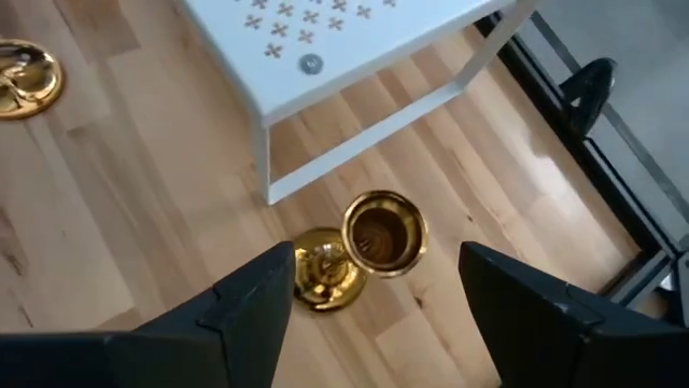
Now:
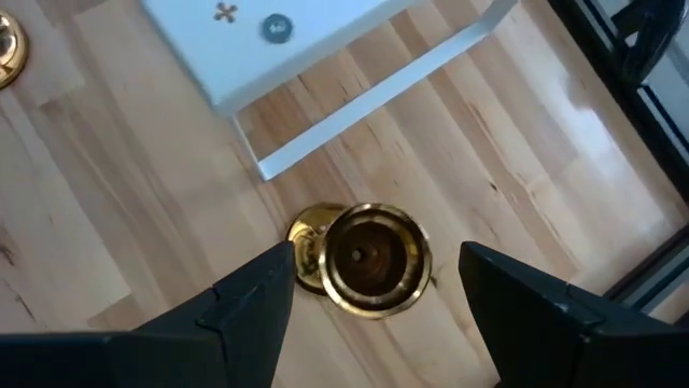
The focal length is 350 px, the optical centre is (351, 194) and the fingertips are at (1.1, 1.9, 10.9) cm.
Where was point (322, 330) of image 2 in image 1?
[315, 345]
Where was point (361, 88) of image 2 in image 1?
[355, 130]
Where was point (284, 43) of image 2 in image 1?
[317, 74]
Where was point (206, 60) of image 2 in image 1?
[257, 83]
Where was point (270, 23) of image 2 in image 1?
[306, 60]
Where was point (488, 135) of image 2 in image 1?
[464, 175]
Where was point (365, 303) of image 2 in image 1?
[378, 267]
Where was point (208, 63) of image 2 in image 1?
[259, 84]
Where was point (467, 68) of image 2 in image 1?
[445, 119]
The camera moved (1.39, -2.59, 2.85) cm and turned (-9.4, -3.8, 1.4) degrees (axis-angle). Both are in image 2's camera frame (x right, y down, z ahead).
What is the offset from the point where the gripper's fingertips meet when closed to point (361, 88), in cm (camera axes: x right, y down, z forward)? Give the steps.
In image 1: (355, 130)
Lens distortion: small
Corrected for the turn = (355, 130) rotated by (9.4, 3.8, -1.4) degrees = (377, 68)
Shift in y = 68 - 88 = -20 px
Pixels from centre = 68 - 194 = -126 px
Depth = (focal length * move down - pixels from centre * move ahead) / shift = (350 * (-2.59) - (-126) * 2.85) / (-20) = (-906.5 - (-359.1)) / (-20) = -547.4 / (-20) = 27.4 cm
Right of the camera = (x - centre x) * depth / focal length = (361 - 351) * 27.4 / 350 = 0.8 cm
Down from the camera = (y - centre y) * depth / focal length = (88 - 194) * 27.4 / 350 = -8.3 cm
From the fingertips = (right, down, depth) - fingertips = (0.8, -8.3, 27.4) - (1.1, 1.9, 10.9) = (-0.3, -10.2, 16.5) cm
Between the fingers? no
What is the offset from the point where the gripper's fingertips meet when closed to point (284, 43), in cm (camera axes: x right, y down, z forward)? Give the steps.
In image 1: (317, 74)
Lens distortion: small
Corrected for the turn = (317, 74) rotated by (9.4, 3.8, -1.4) degrees = (335, 7)
Shift in x = 335 - 284 = 51 px
Pixels from centre = 335 - 351 = -16 px
Depth = (focal length * move right - pixels from centre * move ahead) / shift = (350 * 1.39 - (-16) * 2.85) / 51 = (486.5 - (-45.6)) / 51 = 532.1 / 51 = 10.4 cm
Right of the camera = (x - centre x) * depth / focal length = (284 - 351) * 10.4 / 350 = -2.0 cm
Down from the camera = (y - centre y) * depth / focal length = (43 - 194) * 10.4 / 350 = -4.5 cm
From the fingertips = (right, down, depth) - fingertips = (-2.0, -4.5, 10.4) - (1.1, 1.9, 10.9) = (-3.1, -6.4, -0.5) cm
Between the fingers? no
